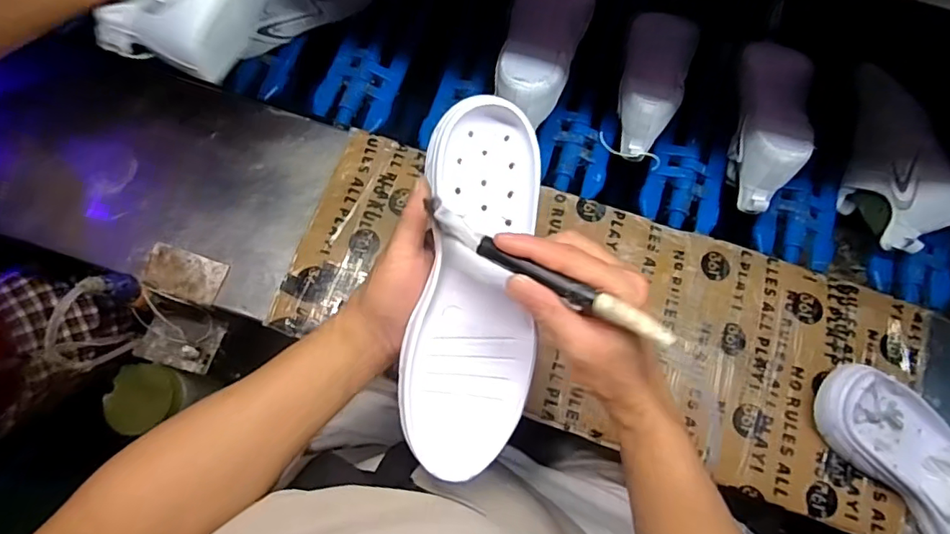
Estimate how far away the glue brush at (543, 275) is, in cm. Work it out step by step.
Edges: (426, 208), (672, 344)
Physical size across the line of sight ≈ 17.7 cm
Size in pixels = √((672 − 426)² + (344 − 208)²) = 281 px
Focal length ≈ 530 px
Depth = focal length × physical size ÷ size in pixels = 530 × 17.7 ÷ 281 = 33.4 cm
